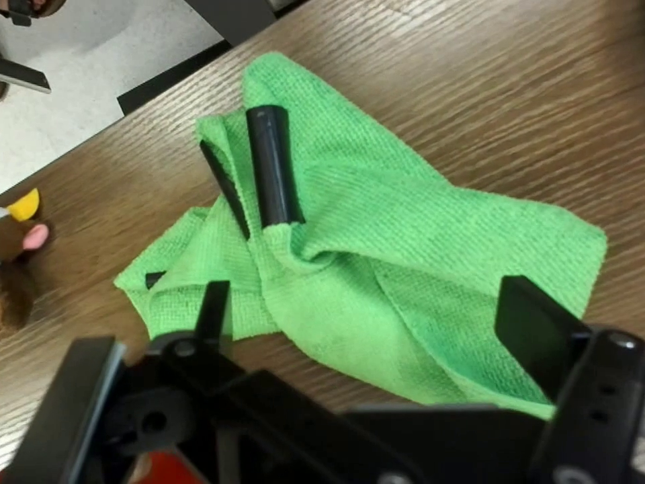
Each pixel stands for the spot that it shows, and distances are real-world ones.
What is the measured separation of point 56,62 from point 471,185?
995 mm

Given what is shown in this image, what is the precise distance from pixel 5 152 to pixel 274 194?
1027 millimetres

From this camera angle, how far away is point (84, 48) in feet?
3.114

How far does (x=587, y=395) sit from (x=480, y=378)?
13.6 cm

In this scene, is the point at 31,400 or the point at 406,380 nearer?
the point at 406,380

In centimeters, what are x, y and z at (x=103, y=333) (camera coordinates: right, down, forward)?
(-12.5, 5.2, 27.2)

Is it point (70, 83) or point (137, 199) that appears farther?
point (70, 83)

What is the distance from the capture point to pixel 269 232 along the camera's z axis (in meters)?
0.224

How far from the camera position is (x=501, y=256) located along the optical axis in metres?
0.212

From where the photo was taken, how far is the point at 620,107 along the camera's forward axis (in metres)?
0.234

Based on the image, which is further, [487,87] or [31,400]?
[31,400]

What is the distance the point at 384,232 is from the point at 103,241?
0.157m

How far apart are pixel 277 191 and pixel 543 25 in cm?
14.2

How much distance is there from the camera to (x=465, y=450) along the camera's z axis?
0.287ft

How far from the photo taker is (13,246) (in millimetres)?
244

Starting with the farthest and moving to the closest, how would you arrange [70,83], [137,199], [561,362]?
1. [70,83]
2. [137,199]
3. [561,362]

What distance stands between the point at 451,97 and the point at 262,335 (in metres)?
0.153

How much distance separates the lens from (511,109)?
0.781 ft

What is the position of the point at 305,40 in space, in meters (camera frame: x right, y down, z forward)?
(-0.009, -0.098, 0.242)

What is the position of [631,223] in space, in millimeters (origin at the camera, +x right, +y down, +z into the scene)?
(143, -9, 240)

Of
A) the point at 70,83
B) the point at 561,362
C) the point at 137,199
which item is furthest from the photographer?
the point at 70,83

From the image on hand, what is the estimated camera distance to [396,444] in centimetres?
8.5

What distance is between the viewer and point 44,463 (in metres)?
0.077
